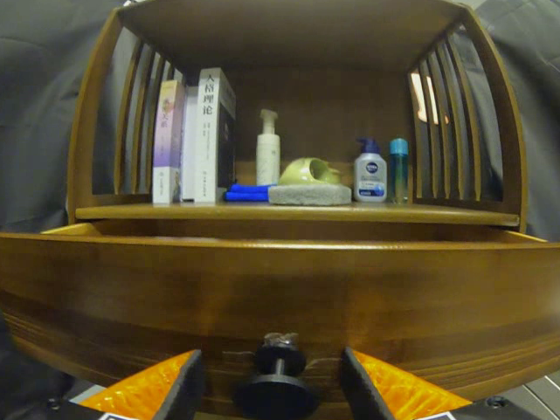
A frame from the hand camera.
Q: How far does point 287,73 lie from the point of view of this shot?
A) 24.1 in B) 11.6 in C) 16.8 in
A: A
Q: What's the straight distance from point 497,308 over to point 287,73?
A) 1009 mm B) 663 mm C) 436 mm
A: B
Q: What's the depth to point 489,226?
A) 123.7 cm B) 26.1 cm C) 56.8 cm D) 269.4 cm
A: B
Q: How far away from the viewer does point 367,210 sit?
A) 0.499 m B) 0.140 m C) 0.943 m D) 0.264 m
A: D
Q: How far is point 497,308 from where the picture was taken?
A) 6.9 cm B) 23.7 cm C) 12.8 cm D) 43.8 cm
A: C
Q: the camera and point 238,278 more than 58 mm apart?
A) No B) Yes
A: B
